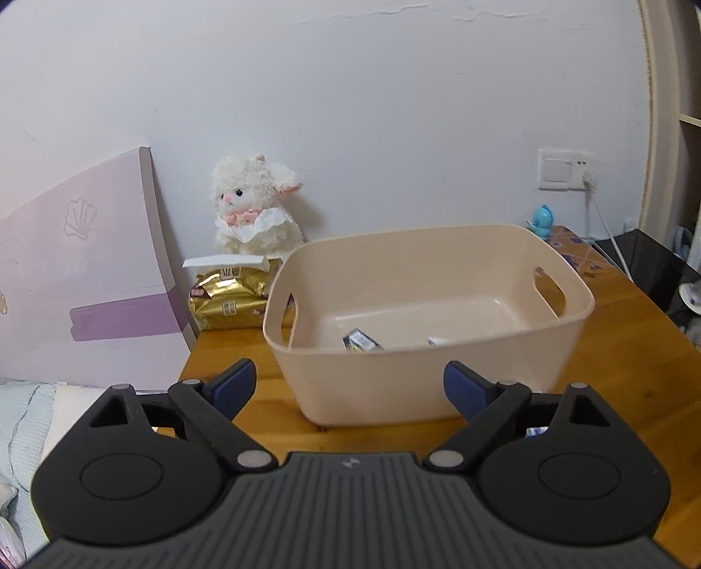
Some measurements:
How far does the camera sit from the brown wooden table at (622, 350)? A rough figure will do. Approximately 31 centimeters.
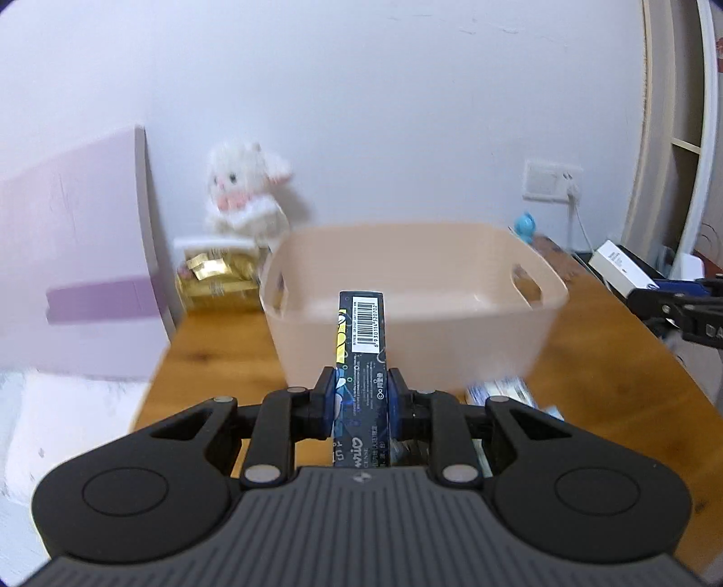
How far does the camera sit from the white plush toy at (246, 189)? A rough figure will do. Approximately 51 centimeters.
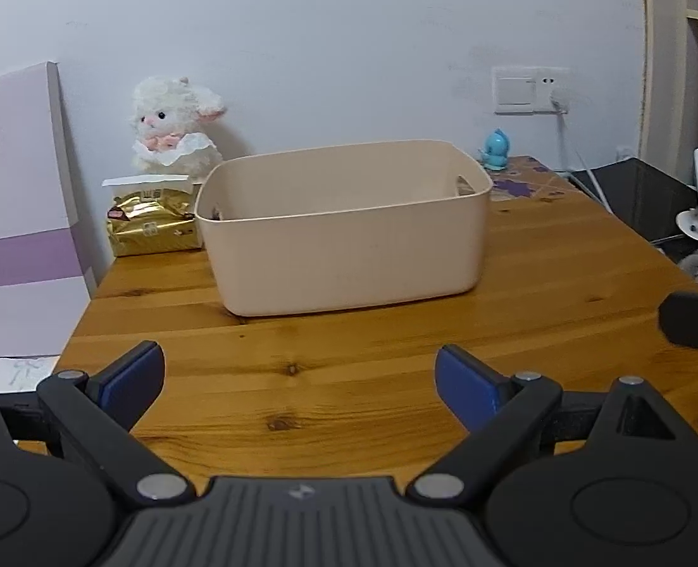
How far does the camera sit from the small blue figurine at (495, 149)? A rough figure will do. Approximately 79 centimeters.
